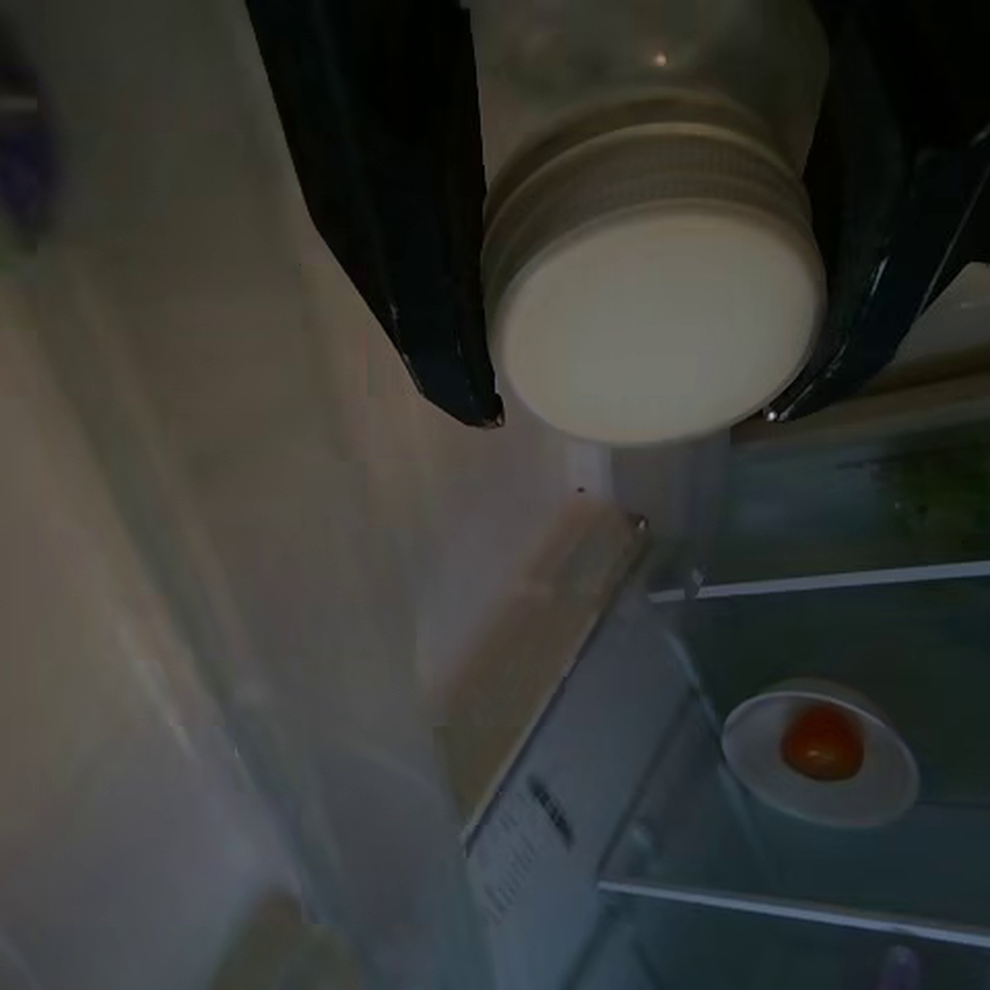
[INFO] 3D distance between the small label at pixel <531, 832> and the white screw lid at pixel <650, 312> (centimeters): 42.9
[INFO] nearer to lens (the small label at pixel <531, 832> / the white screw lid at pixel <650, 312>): white screw lid
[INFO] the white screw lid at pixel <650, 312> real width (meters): 0.032
